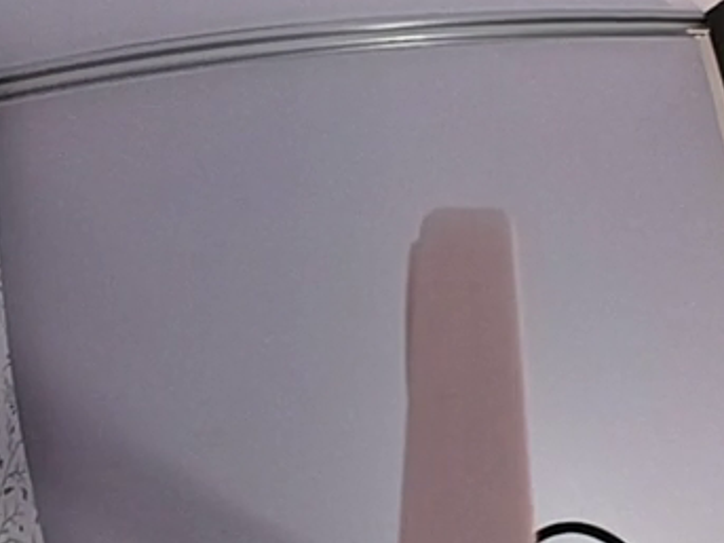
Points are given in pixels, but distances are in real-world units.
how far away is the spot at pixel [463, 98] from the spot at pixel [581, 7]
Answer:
203 mm.
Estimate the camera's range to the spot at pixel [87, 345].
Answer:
741 mm.
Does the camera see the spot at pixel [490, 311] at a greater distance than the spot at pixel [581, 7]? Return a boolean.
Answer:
False
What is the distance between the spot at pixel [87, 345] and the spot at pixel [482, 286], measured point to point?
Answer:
732 mm.
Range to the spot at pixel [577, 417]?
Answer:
820 mm.
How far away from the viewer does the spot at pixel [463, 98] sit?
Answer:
854 mm.
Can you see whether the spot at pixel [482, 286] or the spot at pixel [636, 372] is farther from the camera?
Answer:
The spot at pixel [636, 372].
